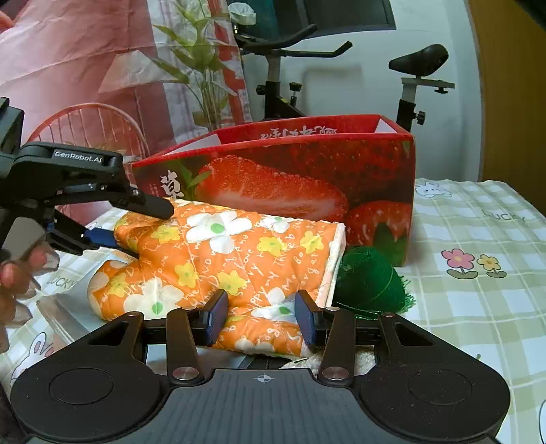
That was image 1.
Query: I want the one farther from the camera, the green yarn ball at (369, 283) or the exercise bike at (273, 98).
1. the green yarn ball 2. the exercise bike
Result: 2
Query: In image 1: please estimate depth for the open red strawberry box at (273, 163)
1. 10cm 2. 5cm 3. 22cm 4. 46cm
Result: 3
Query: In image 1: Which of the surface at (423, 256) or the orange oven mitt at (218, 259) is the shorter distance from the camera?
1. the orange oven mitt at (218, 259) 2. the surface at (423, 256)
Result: 1
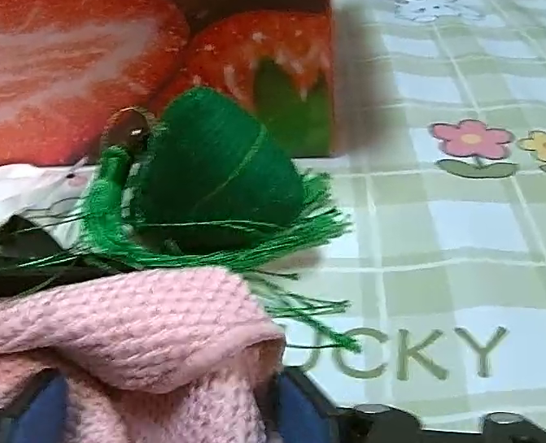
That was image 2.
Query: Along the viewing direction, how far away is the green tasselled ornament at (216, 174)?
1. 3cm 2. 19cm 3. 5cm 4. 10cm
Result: 2
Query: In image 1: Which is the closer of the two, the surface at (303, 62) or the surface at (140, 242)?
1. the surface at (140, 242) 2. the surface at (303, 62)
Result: 1
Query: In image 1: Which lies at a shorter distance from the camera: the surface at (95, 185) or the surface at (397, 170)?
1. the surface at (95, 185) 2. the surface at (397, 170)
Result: 1
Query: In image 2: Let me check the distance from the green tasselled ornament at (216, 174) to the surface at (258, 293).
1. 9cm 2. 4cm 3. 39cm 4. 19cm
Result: 2
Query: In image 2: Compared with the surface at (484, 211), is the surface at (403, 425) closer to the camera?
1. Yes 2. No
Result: 1
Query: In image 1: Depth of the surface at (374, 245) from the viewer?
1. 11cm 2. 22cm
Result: 2
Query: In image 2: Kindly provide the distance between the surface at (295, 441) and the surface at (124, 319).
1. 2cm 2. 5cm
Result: 2
